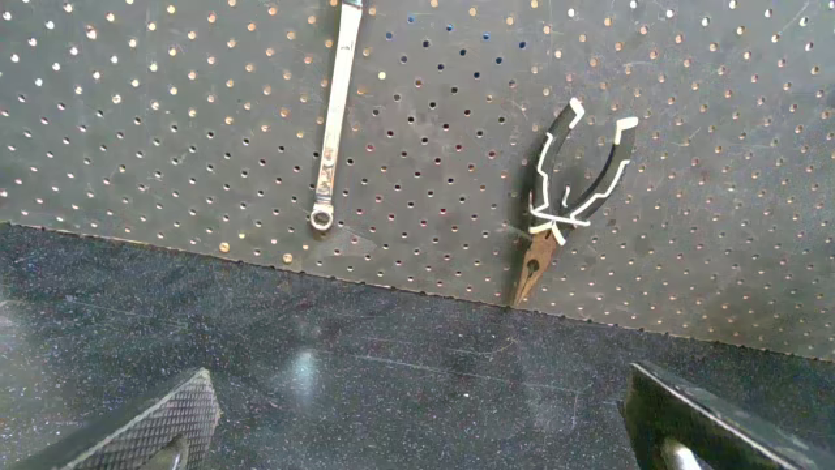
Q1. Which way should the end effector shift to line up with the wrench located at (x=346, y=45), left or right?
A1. left

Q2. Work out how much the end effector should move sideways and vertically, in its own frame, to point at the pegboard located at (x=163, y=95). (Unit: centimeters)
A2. 18.9 centimeters left, 3.0 centimeters up

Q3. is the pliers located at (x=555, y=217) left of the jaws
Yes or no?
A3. no

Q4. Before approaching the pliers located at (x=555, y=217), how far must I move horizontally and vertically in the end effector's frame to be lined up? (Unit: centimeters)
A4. 9.3 centimeters right, 5.3 centimeters down

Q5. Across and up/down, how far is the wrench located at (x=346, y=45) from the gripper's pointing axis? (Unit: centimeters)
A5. 5.7 centimeters left, 6.3 centimeters up

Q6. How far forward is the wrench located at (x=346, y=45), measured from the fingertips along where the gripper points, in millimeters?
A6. around 231 millimeters

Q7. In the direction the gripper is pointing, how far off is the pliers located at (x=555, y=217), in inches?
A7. around 8.7 inches

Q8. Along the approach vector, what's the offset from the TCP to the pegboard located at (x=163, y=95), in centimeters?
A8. around 22.8 centimeters

